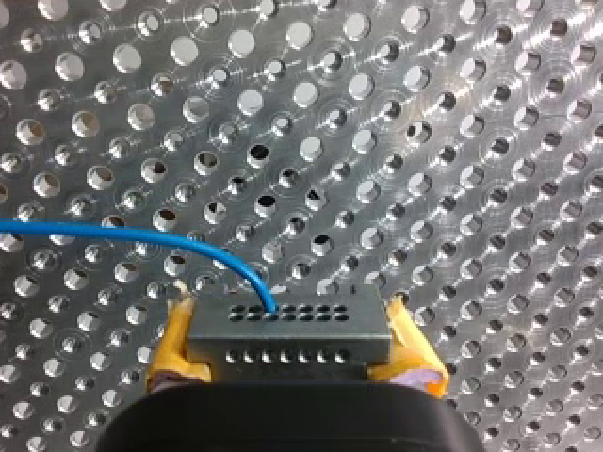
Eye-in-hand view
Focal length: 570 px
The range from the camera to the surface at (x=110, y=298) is 232 millimetres.
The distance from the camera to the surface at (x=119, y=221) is 220 millimetres.
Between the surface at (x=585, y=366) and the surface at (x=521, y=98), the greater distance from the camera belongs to the surface at (x=585, y=366).
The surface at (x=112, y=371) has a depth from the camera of 244 millimetres.
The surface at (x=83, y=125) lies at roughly 204 millimetres from the camera.
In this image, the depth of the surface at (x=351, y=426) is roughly 76 millimetres.
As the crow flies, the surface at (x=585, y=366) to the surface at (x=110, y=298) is 214 millimetres.
